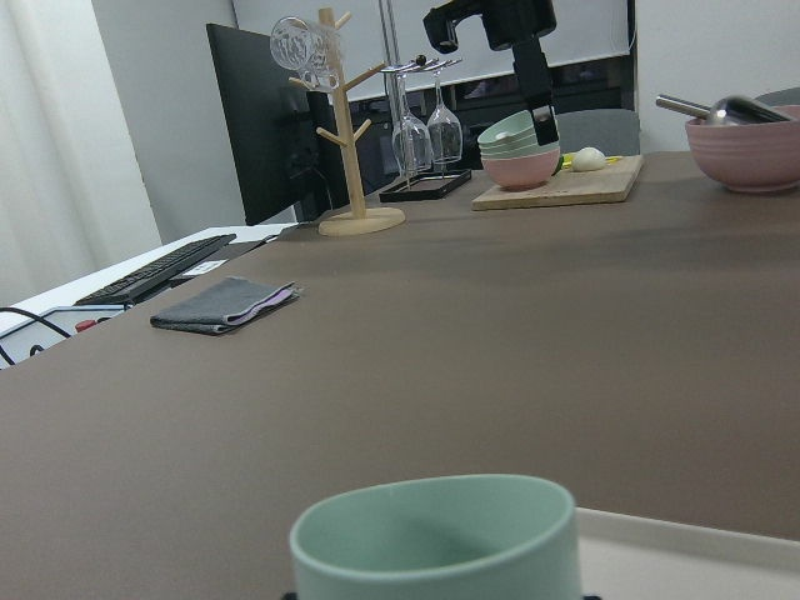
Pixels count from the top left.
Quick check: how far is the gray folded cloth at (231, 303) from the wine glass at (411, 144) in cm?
Approx. 63.9 centimetres.
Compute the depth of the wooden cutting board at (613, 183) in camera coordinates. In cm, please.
Approx. 92.0 centimetres.
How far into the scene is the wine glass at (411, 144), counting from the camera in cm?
Approx. 116.5 centimetres.
